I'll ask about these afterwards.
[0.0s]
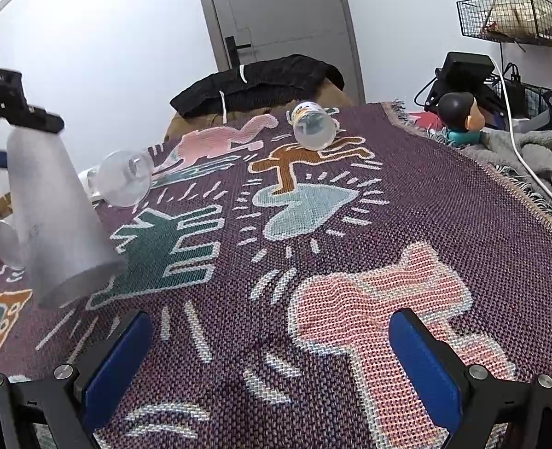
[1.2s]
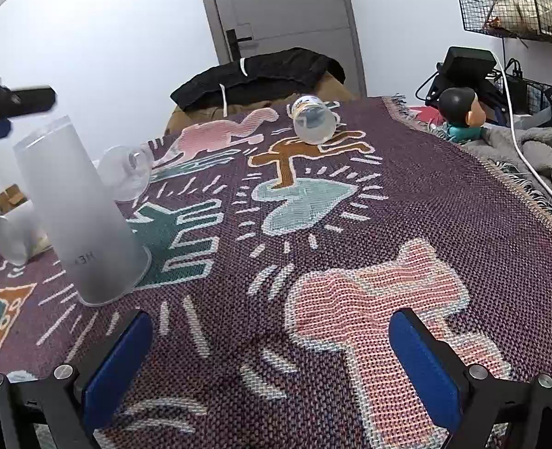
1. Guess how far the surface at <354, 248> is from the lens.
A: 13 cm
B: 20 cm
B: 20 cm
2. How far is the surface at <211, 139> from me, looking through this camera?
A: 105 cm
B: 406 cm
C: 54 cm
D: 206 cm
C: 54 cm
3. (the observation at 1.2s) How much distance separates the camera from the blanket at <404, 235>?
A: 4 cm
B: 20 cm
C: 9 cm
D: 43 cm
B: 20 cm
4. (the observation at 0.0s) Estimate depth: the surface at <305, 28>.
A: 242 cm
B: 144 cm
B: 144 cm
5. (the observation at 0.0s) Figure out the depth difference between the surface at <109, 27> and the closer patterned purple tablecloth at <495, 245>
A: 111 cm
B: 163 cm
A: 111 cm
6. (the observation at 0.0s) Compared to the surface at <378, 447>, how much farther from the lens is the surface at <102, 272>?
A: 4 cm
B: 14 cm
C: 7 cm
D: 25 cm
C: 7 cm
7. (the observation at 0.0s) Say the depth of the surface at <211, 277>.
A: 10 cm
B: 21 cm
B: 21 cm
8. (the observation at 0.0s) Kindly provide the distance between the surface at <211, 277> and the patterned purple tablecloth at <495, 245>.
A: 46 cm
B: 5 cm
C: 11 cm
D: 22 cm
D: 22 cm
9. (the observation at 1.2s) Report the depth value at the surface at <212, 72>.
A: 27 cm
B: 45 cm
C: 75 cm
C: 75 cm
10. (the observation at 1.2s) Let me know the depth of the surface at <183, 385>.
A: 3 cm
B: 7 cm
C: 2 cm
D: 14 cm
D: 14 cm
